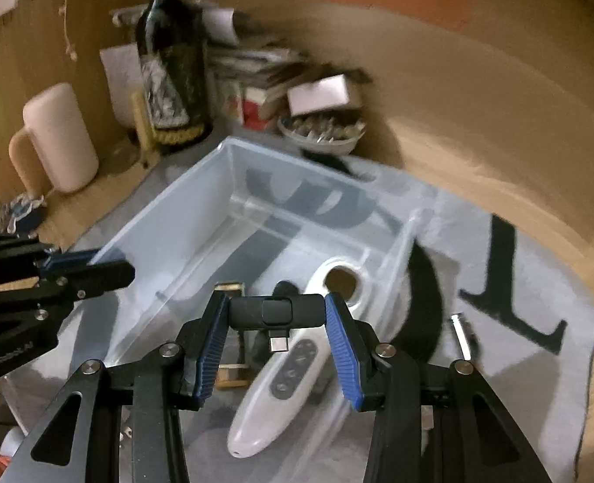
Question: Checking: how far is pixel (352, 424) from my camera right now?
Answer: 147 millimeters.

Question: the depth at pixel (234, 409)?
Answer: 148 millimeters.

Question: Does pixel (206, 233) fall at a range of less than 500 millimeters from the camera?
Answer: Yes.

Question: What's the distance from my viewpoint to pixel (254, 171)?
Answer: 217 millimeters.

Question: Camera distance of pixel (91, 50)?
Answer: 229 millimeters.

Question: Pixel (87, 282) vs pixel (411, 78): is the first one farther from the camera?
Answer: No.

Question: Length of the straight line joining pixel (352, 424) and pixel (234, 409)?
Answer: 79 millimeters.

